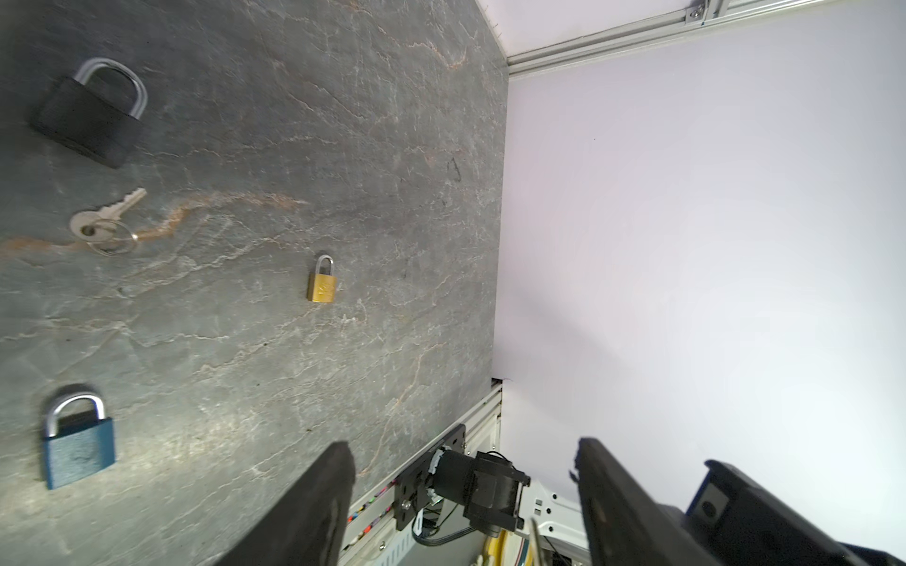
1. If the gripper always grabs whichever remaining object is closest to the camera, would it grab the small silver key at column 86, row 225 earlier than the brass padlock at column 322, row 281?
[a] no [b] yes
b
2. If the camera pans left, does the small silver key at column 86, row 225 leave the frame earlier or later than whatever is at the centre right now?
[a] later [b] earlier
a
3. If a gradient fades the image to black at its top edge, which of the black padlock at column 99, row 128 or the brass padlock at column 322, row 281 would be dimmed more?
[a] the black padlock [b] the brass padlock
a
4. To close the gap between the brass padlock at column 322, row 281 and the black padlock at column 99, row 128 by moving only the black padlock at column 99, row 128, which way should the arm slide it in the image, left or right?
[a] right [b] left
a
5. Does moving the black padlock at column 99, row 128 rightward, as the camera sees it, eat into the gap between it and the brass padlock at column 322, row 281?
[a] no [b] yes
b
